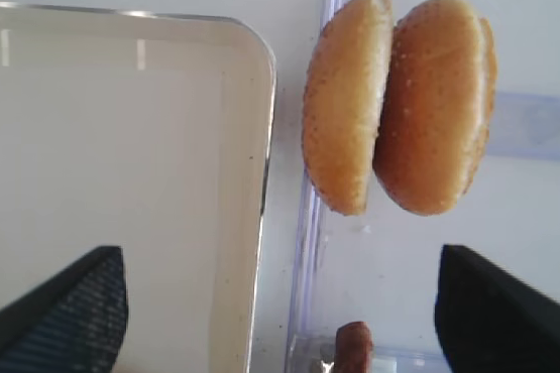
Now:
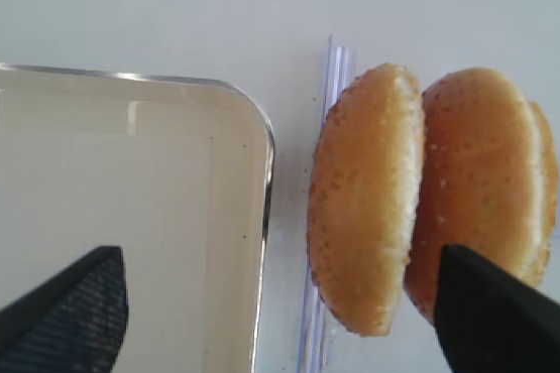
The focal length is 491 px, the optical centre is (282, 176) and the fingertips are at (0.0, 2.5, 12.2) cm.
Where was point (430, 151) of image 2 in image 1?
[400, 59]
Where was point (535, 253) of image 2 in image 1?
[477, 132]
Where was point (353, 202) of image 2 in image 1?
[335, 91]
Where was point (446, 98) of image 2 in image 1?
[415, 18]
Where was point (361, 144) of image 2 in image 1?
[343, 47]
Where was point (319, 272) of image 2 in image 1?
[310, 156]
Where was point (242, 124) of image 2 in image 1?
[249, 58]
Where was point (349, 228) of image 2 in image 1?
[332, 112]
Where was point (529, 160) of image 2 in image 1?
[474, 58]
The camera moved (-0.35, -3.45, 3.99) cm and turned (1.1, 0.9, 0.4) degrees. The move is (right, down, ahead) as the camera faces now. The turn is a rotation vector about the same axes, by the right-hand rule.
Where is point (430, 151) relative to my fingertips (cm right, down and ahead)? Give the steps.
In image 1: (400, 59)
Lens distortion: small
Without the rotation = (400, 59) rotated by (-1.1, -0.9, -0.4) degrees = (391, 69)
Parallax in y = 69 - 151 = -82 px
Pixels from centre = 69 - 176 = -107 px
Depth = (focal length * move down - pixels from centre * move ahead) / parallax = (491 * (-3.45) - (-107) * 3.99) / (-82) = (-1693.95 - (-426.93)) / (-82) = -1267.02 / (-82) = 15.5 cm
Right of the camera = (x - centre x) * depth / focal length = (430 - 282) * 15.5 / 491 = 4.7 cm
Down from the camera = (y - centre y) * depth / focal length = (151 - 176) * 15.5 / 491 = -0.8 cm
From the fingertips = (right, down, depth) - fingertips = (4.7, -0.8, 15.5) - (0.0, 2.5, 12.2) = (4.7, -3.3, 3.3) cm
Between the fingers? no
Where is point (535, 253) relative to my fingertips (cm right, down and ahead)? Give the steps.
In image 1: (477, 132)
Lens distortion: small
Without the rotation = (477, 132) rotated by (-1.1, -0.9, -0.4) degrees = (468, 140)
Parallax in y = 140 - 253 = -113 px
Pixels from centre = 140 - 176 = -36 px
Depth = (focal length * move down - pixels from centre * move ahead) / parallax = (491 * (-3.45) - (-36) * 3.99) / (-113) = (-1693.95 - (-143.64)) / (-113) = -1550.31 / (-113) = 13.7 cm
Right of the camera = (x - centre x) * depth / focal length = (535 - 282) * 13.7 / 491 = 7.1 cm
Down from the camera = (y - centre y) * depth / focal length = (253 - 176) * 13.7 / 491 = 2.1 cm
From the fingertips = (right, down, depth) - fingertips = (7.1, 2.1, 13.7) - (0.0, 2.5, 12.2) = (7.1, -0.4, 1.5) cm
Between the fingers? no
